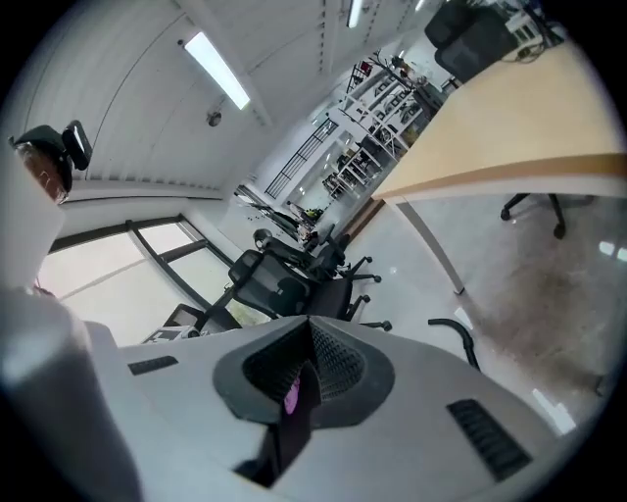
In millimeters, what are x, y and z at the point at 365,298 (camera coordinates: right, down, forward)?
(511, 481, 1277)

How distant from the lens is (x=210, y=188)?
2.619 metres

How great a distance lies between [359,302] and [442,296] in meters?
0.682

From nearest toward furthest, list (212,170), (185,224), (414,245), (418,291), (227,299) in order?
1. (418,291)
2. (414,245)
3. (227,299)
4. (185,224)
5. (212,170)

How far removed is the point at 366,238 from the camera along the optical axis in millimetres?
2198

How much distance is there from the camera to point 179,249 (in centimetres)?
153.9

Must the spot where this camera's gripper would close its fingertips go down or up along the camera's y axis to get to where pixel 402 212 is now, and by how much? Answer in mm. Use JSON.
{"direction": "up", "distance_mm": 185}

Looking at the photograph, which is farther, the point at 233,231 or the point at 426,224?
the point at 233,231

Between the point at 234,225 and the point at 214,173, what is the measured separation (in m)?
1.409

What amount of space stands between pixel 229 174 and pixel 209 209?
3.645 feet

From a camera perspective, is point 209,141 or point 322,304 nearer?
point 322,304

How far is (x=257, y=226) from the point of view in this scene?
6.716 ft

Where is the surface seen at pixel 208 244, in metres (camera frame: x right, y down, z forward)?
(-1.590, -0.029, 2.033)

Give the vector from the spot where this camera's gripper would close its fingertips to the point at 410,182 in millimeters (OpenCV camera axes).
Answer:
(276, -224, 228)

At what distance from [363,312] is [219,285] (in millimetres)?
1724

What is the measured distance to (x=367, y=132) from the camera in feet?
8.693

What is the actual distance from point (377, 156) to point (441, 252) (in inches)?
162.63

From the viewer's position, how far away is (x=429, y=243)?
1.752 ft

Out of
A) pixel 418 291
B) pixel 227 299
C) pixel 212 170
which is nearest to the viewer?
pixel 418 291

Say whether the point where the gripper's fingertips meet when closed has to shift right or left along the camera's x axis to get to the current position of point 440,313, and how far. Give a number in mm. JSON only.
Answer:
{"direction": "right", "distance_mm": 762}

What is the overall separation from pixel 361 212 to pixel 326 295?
222.1cm

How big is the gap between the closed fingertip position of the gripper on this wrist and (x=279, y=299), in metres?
1.176

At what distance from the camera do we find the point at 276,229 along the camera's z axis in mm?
2614

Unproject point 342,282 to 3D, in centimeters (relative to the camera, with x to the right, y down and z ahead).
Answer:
(21.9, 25.1, 98.9)

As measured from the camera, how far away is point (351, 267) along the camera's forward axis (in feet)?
6.580

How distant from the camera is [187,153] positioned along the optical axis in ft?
5.167

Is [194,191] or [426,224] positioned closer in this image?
[426,224]
